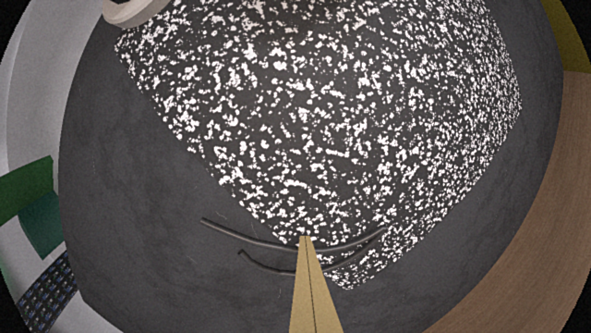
what is distance of the surface at <298, 148> to the camera
Use cm. No need to be exact.
14 cm.

How far away from the viewer does the surface at <421, 10> sit? Use cm. No need to be exact.
11 cm.

Which object lies further away from the lens, the surface at <508, 191> or the surface at <458, 158>?
The surface at <508, 191>.

What's the camera's distance to the surface at <395, 104>? Use cm. No need to be exact.
13 cm.

Guess how far the surface at <392, 154> is from the lens. Use cm. No need to be exact.
14 cm.

How far is the surface at <458, 158> located from the surface at <298, 148>? Use cm. No need to be exact.
17 cm.

Estimate the real-world distance between the surface at <421, 10> and the surface at <430, 158>. Use cm. No need to be exact.
14 cm.

